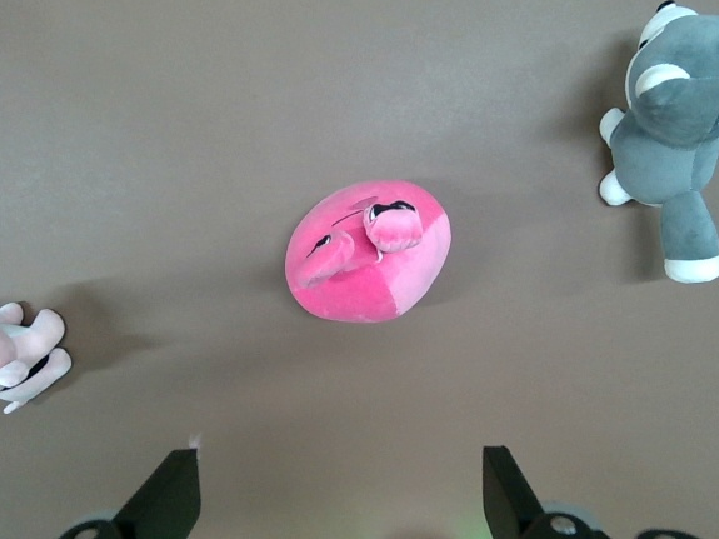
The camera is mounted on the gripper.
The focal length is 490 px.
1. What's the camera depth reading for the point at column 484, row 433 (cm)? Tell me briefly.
Depth: 64.9 cm.
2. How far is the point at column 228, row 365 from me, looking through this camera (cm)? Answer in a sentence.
It's roughly 64.7 cm from the lens.
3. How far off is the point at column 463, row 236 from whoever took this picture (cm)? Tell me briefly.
Somewhere near 59.9 cm.
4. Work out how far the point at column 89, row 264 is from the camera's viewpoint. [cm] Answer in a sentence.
It's roughly 62.8 cm from the lens.
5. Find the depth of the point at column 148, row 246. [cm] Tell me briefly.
About 62.0 cm.
